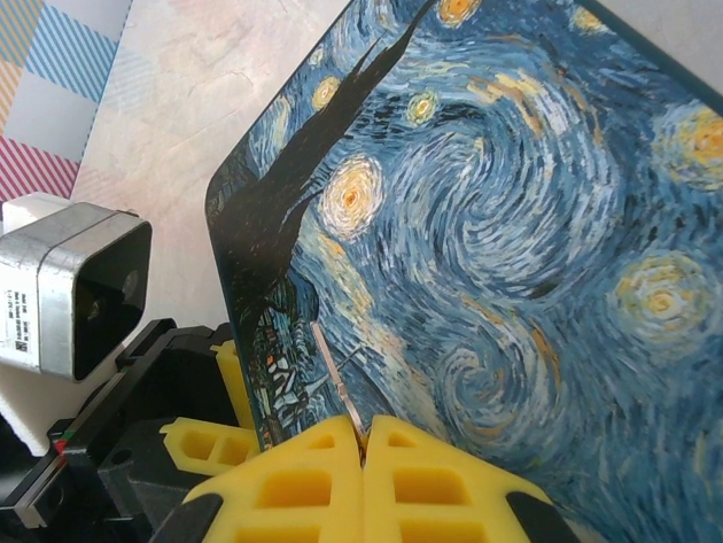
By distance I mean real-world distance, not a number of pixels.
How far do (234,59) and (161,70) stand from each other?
0.477ft

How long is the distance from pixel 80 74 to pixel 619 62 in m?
0.707

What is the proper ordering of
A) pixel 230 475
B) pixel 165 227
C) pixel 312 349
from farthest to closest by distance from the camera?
pixel 165 227 → pixel 312 349 → pixel 230 475

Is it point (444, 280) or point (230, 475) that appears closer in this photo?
point (230, 475)

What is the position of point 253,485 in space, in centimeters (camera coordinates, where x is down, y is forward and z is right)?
(3.1, 6.6, -1.6)

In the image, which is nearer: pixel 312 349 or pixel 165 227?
pixel 312 349

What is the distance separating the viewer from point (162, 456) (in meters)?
0.129

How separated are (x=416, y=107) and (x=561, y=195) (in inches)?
1.80

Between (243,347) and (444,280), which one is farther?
(243,347)

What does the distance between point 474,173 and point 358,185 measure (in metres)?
0.035

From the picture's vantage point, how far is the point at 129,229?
137 mm

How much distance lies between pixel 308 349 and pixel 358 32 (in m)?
0.093

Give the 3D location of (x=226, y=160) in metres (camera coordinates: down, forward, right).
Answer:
(-0.042, 0.170, -0.051)

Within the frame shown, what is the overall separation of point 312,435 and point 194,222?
0.286 meters

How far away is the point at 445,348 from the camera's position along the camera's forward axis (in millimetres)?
95

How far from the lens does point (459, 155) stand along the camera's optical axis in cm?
10.2

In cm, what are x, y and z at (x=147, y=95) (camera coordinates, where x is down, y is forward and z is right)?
(-18.0, 45.5, -21.9)

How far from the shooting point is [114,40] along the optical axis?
0.617 meters

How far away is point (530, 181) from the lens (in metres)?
0.089

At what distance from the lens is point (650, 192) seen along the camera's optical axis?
7.5 cm

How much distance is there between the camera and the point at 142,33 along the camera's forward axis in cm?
50.9

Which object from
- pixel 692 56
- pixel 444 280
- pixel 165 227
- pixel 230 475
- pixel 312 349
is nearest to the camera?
pixel 230 475

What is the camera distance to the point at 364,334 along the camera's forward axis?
11.1cm
